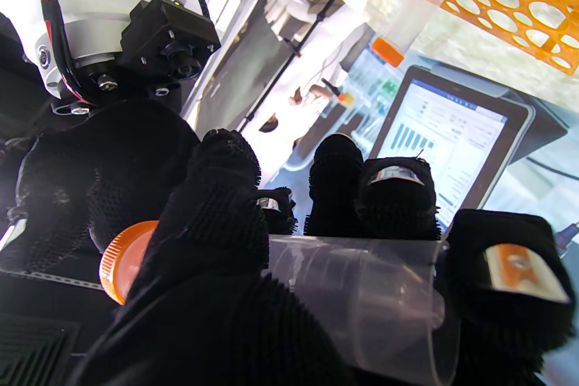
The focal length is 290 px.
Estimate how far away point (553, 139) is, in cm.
58.5
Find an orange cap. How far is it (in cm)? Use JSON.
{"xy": [381, 47], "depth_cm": 28.1}
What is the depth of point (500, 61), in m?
0.46
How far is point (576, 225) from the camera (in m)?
0.51
